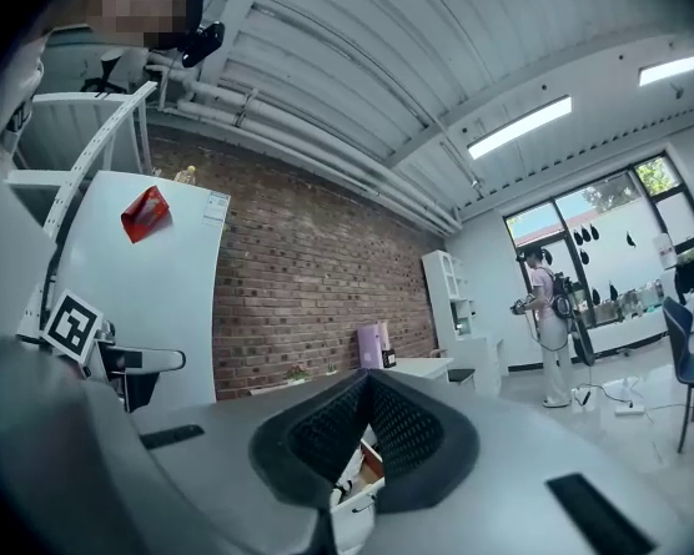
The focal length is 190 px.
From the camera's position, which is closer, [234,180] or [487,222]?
[234,180]

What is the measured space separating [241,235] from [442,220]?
284.1cm

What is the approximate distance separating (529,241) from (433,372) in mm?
3033

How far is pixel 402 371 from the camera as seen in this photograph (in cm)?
113.1

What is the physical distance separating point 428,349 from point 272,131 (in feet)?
8.93

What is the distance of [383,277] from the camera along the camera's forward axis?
195.1 cm

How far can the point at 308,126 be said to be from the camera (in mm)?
1264

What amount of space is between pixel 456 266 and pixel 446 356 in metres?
1.35

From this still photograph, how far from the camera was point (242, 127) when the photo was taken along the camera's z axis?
45.77 inches

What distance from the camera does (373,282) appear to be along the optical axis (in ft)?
6.05

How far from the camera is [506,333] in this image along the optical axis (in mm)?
2302

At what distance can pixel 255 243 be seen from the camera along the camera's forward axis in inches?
49.69

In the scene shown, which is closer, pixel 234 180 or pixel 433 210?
pixel 234 180

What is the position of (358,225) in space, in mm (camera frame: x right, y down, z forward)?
(120, -556, 1964)

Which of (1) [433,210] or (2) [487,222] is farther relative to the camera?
(2) [487,222]

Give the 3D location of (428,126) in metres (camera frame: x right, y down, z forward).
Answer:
(0.820, -1.606, 1.566)

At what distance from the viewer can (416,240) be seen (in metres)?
2.65

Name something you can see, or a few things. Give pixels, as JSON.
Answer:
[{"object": "drawer", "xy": [357, 508]}]
